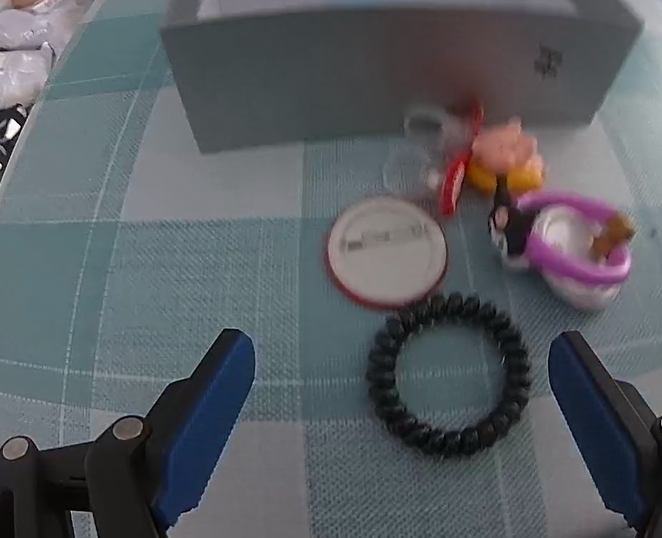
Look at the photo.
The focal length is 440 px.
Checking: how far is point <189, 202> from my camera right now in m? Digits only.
0.161
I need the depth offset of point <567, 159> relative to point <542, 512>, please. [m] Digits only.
0.055
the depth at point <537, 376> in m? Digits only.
0.130
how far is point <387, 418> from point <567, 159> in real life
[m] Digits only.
0.132
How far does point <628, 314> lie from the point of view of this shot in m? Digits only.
0.136
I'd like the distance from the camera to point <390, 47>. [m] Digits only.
0.130
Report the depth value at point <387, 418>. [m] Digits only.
0.123
